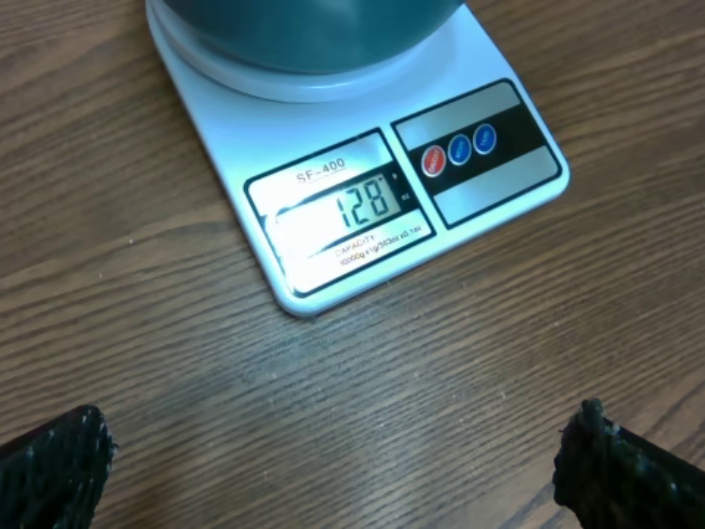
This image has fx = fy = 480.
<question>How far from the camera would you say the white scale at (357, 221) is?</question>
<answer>Roughly 206 mm.</answer>
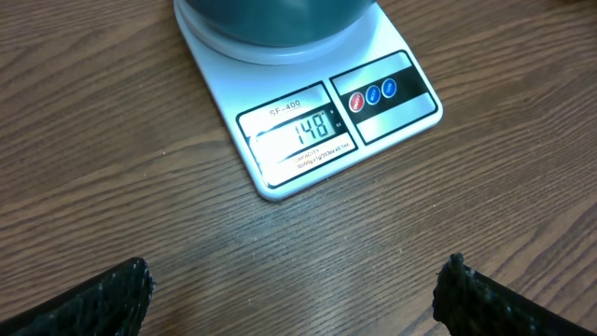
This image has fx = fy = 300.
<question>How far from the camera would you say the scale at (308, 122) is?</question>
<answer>Roughly 209 mm.</answer>
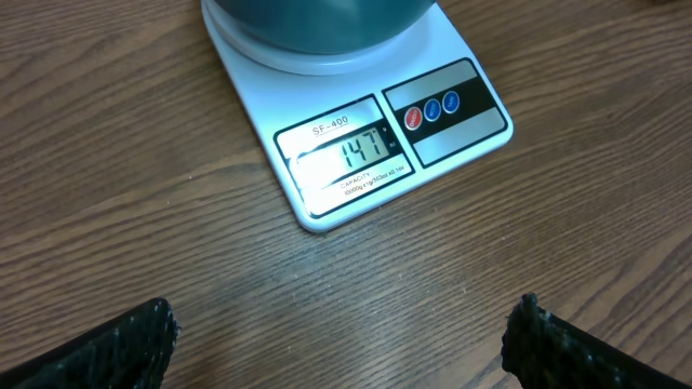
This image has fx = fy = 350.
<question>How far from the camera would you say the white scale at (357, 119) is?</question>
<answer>Roughly 212 mm.</answer>
